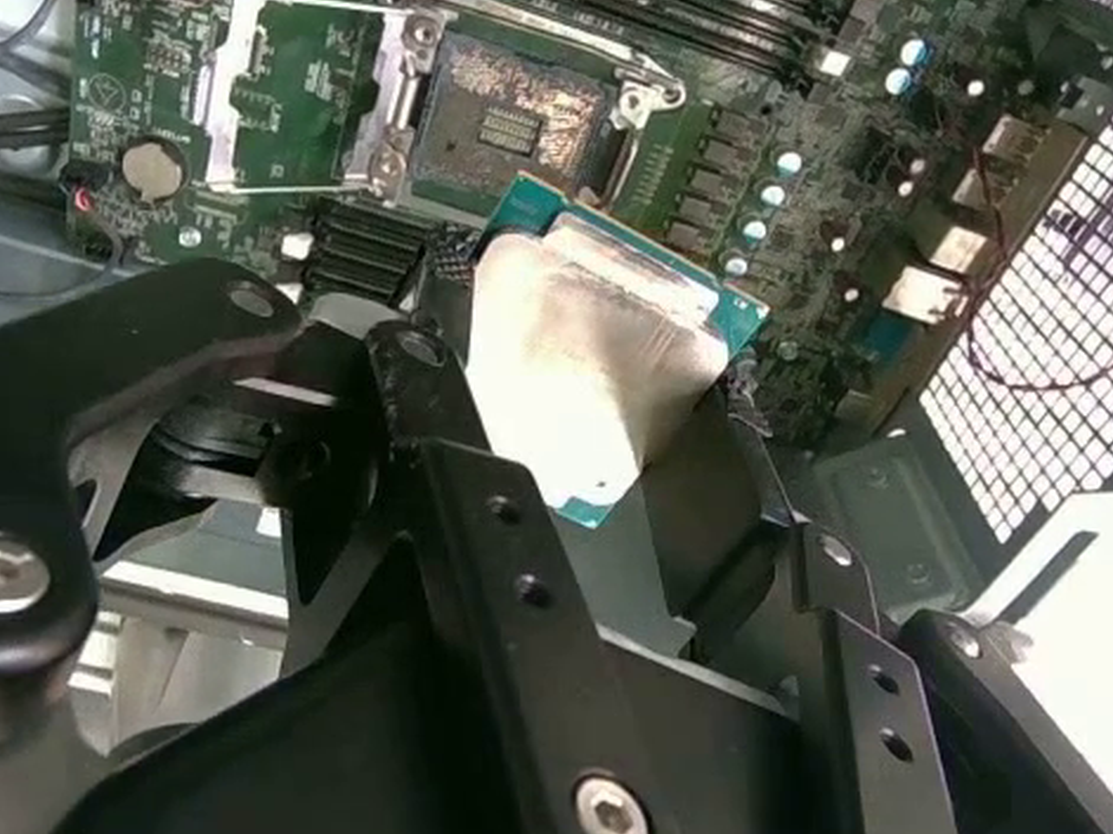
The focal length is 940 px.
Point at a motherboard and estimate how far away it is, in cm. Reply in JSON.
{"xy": [759, 53], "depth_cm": 29.7}
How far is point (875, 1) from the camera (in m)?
0.284
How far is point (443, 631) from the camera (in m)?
0.076
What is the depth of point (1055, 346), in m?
0.268
